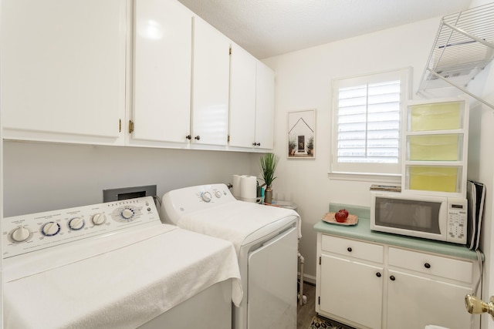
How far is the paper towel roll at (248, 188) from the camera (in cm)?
213.9
